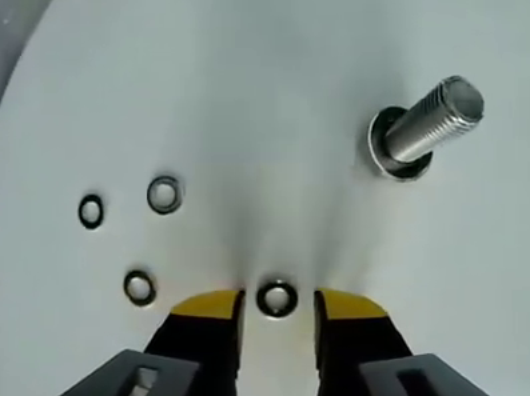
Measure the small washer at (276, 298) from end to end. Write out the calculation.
True span ~ 1.9 cm
Opposite edges: (256, 298), (297, 298)
Apparent span = 297 - 256 = 41 px
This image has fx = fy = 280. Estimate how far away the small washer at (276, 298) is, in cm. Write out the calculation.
Depth = focal length * true span / apparent span = 280 * 1.9 / 41 = 13.0 cm
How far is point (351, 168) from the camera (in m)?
0.136
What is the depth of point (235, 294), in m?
0.098
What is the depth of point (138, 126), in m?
0.141
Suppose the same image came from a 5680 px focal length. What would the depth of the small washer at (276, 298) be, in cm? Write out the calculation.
Depth = focal length * true span / apparent span = 5680 * 1.9 / 41 = 263.2 cm
